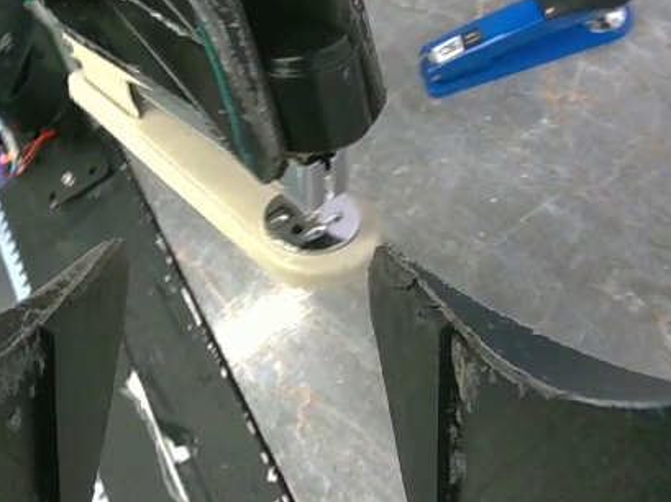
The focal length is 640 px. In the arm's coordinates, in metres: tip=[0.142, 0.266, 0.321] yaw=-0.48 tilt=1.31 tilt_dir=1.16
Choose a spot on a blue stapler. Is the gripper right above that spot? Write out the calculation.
Blue stapler: pixel (579, 12)
Where the gripper would land: (377, 388)
Offset right in the picture ~ 0.161 m
Offset up in the picture ~ 0.228 m
Picture right, in the arm's axes = (cos(yaw), sin(yaw)) = (cos(-0.48), sin(-0.48)) = (0.887, -0.462)
Picture up, in the arm's axes = (-sin(yaw), cos(yaw)) = (0.462, 0.887)
Move = offset right * picture right + offset up * picture up = 0.161 * (0.887, -0.462) + 0.228 * (0.462, 0.887) = (0.248, 0.128) m
New position = tip + move = (0.142, 0.266) + (0.248, 0.128) = (0.390, 0.394) m
Distance to move = sqrt(0.248**2 + 0.128**2) = 0.279 m
Lined up (within 0.02 m)? 0.279 >= 0.02, so no
